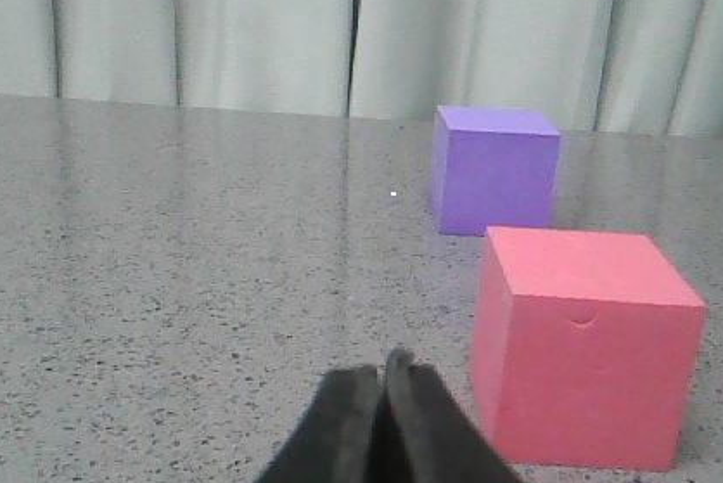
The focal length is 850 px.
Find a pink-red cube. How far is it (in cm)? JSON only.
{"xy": [590, 321], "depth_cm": 26.3}
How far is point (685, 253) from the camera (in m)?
0.472
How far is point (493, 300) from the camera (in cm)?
28.8
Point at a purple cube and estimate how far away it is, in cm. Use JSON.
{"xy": [493, 156], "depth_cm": 45.9}
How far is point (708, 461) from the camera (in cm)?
29.0
